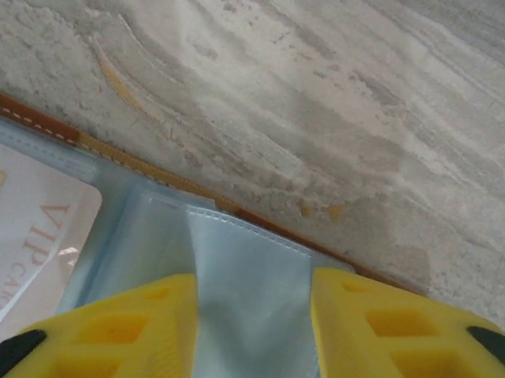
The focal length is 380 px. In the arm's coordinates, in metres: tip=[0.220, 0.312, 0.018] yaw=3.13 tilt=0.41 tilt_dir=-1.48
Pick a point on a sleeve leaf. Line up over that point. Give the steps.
Sleeve leaf: pixel (250, 252)
Spot straight below the gripper: (255, 289)
Gap right in the picture ≈ -0.001 m
Gap up in the picture ≈ 0.010 m
Picture right, in the arm's axes = (cos(yaw), sin(yaw)) = (cos(3.13), sin(3.13)) = (-1.000, 0.012)
Picture up, in the arm's axes = (-sin(yaw), cos(yaw)) = (-0.012, -1.000)
Move = gap right × picture right + gap up × picture up = -0.001 × (-1.000, 0.012) + 0.010 × (-0.012, -1.000) = (0.001, -0.010) m
Target = tip + move = (0.220, 0.312) + (0.001, -0.010) = (0.221, 0.302) m
Length of the move = √(0.001² + (-0.010)²) = 0.010 m
Lined up before the move (within 0.02 m)? 0.010 < 0.02, so yes
